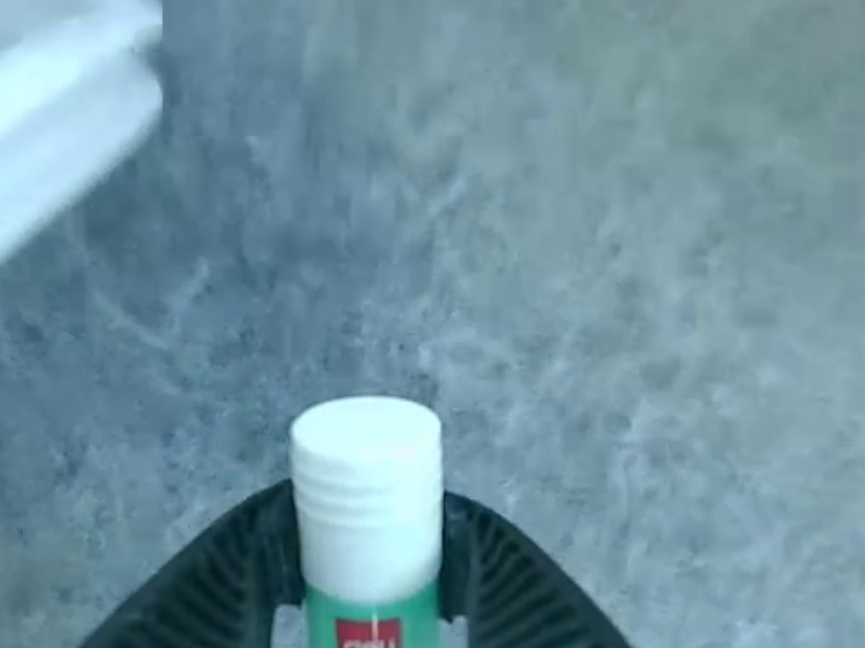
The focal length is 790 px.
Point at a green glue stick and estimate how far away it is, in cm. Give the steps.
Location: (369, 482)
Endpoints: (307, 592), (435, 586)
Span in pixels = sqrt((435 - 307)^2 + (592 - 586)^2) = 128 px
Real span: about 1.9 cm
Depth = focal length * real span / span in pixels = 790 * 1.9 / 128 = 11.7 cm
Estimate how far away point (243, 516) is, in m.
0.12
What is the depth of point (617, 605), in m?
0.18
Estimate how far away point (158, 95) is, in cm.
17.4
